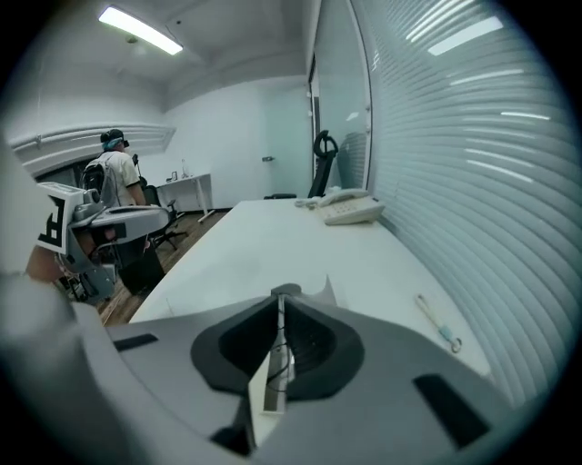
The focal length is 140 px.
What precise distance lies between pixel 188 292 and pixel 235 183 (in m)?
2.818

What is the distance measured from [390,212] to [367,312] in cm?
40.1

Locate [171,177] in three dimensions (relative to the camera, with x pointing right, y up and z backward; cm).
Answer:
(-275.1, 131.1, -258.1)

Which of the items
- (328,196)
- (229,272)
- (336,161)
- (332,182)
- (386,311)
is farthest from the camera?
(332,182)

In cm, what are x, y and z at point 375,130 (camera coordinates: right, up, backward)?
(35.5, 41.3, -42.3)

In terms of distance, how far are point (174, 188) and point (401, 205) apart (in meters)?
3.899

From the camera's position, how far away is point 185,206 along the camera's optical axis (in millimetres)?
2848

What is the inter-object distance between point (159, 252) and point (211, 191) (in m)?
1.655

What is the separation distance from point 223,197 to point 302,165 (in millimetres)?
1796

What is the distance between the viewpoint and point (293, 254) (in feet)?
1.050

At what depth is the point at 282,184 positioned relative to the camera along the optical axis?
2.620 metres

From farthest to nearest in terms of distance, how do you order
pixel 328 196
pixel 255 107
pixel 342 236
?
pixel 255 107 → pixel 328 196 → pixel 342 236

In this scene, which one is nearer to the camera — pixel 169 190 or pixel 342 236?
pixel 342 236

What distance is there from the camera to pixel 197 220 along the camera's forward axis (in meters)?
2.691

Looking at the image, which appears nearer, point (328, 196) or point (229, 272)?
point (229, 272)

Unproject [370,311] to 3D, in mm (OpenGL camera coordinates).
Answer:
(129, -123, -177)

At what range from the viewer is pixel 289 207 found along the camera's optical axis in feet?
2.021

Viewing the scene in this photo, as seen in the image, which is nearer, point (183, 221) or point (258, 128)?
point (258, 128)

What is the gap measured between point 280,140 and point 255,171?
2.485ft

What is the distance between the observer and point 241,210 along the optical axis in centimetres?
62.7

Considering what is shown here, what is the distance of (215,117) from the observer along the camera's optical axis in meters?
2.038

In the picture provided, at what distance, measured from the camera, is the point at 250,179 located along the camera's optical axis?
260.8cm

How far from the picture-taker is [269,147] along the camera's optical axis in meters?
2.305
